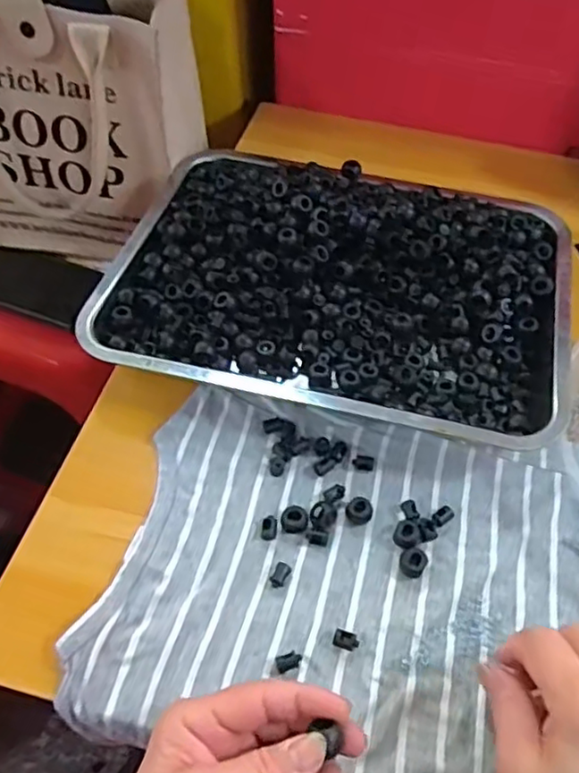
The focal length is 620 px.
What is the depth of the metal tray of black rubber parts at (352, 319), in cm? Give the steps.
Endpoints: (80, 309), (565, 411)
Physical size ≈ 38.9 cm
Size in pixels = sqrt((565 - 80)^2 + (411 - 309)^2) = 496 px
Depth = focal length * physical size / size in pixels = 620 * 38.9 / 496 = 48.6 cm
